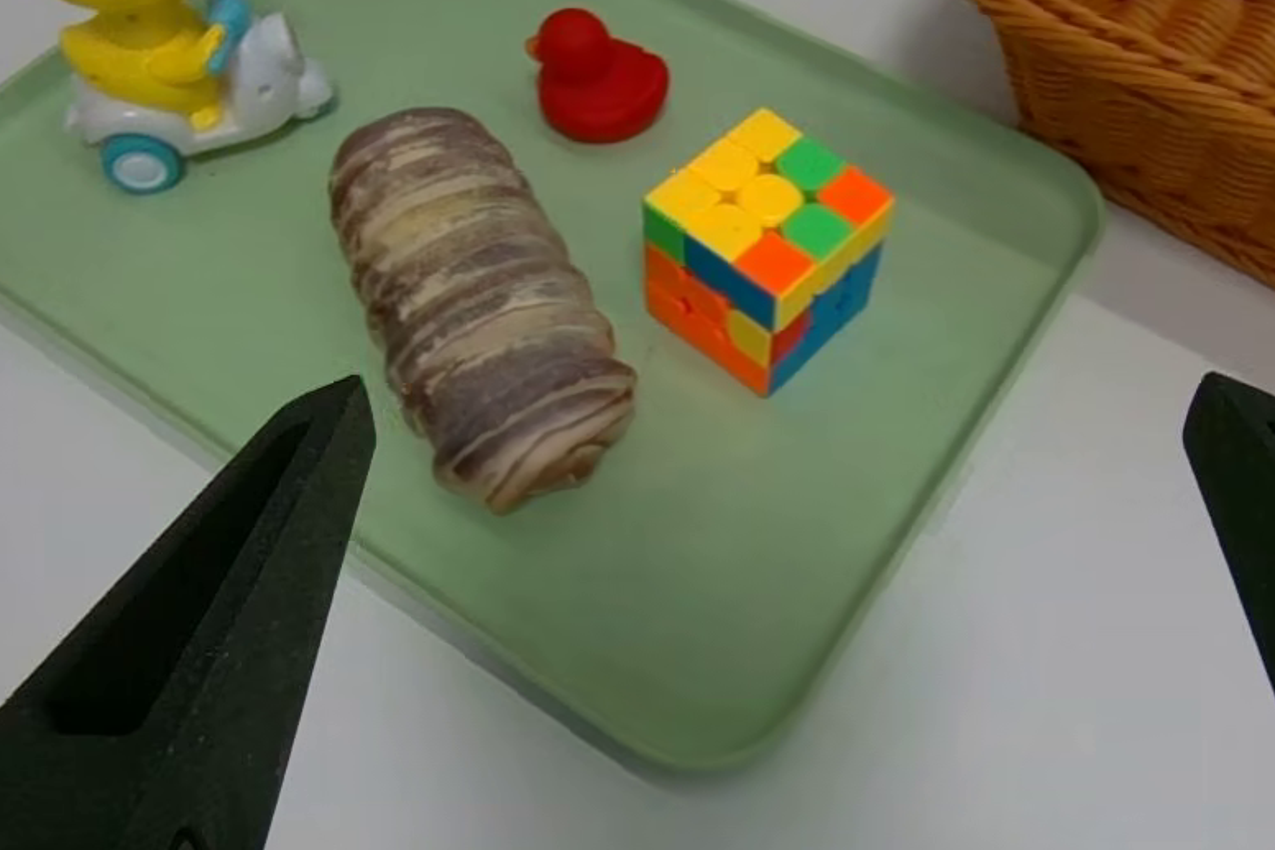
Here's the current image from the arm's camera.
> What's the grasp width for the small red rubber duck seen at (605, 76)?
Just about 5.2 centimetres.
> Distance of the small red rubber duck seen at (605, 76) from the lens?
I'd say 39.0 centimetres.
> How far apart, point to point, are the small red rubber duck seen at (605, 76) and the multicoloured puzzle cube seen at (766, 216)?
Close to 11.2 centimetres.
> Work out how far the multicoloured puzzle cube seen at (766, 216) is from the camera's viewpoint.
Roughly 31.7 centimetres from the viewpoint.
